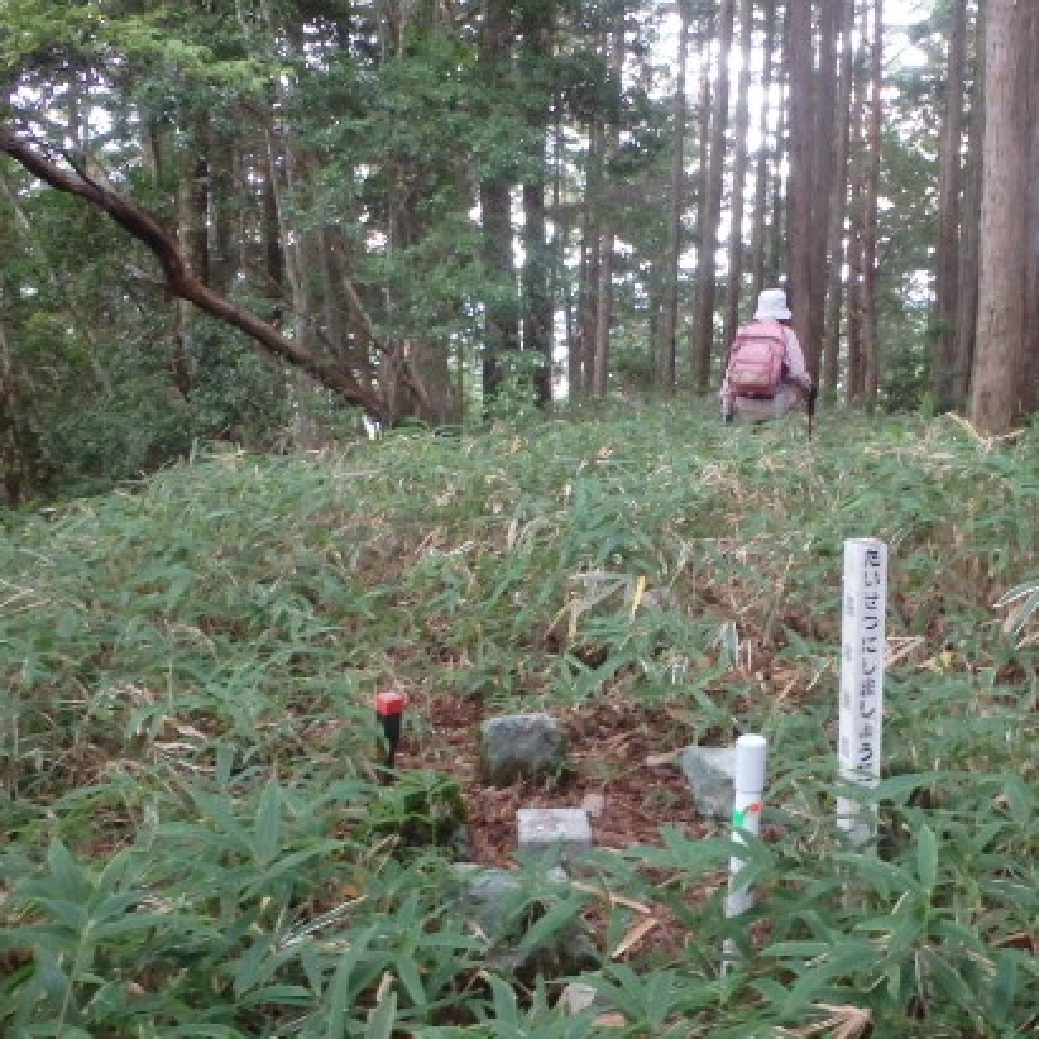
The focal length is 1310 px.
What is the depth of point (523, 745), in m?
3.130
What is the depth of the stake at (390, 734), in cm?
316.6
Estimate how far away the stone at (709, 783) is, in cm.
309.0
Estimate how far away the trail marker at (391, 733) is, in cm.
316.6
